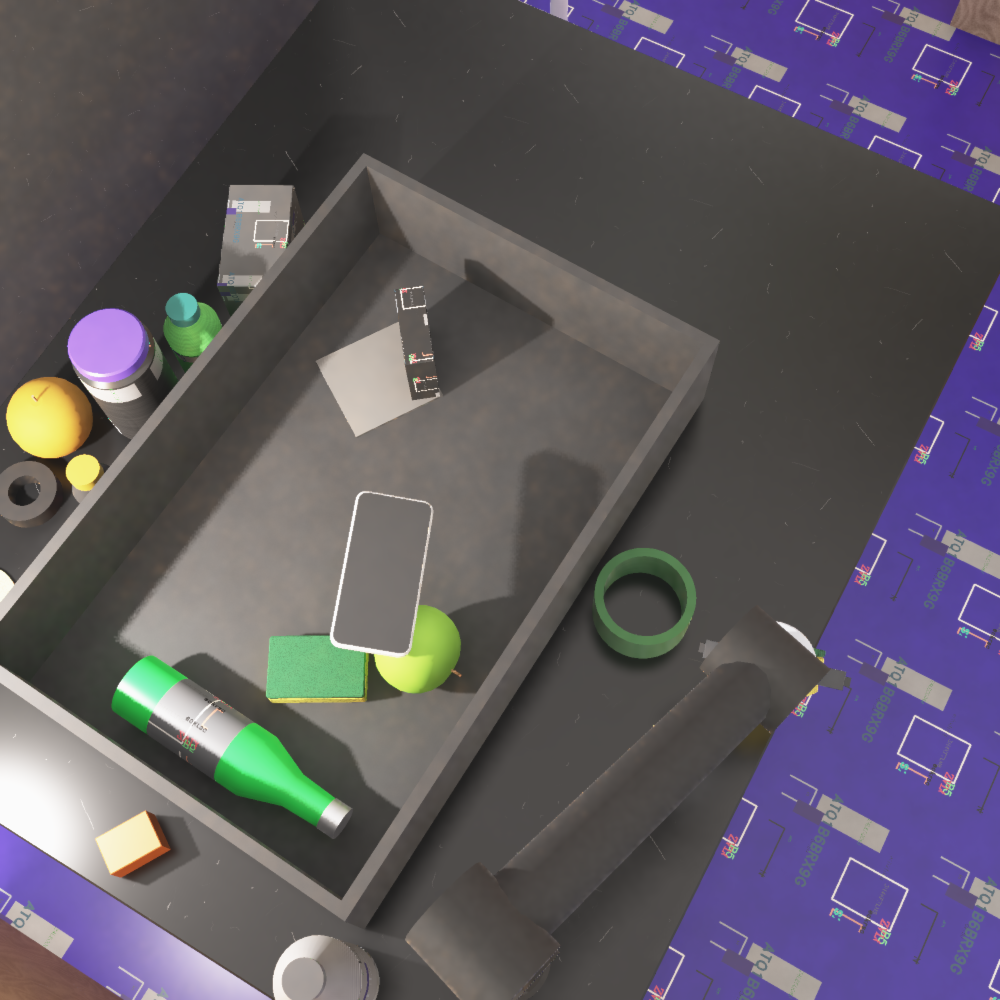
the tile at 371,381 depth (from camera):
1.27 meters.
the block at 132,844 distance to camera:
1.08 meters.
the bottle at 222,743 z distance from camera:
1.08 meters.
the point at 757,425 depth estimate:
1.25 meters.
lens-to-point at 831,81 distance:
2.36 meters.
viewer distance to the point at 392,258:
1.33 meters.
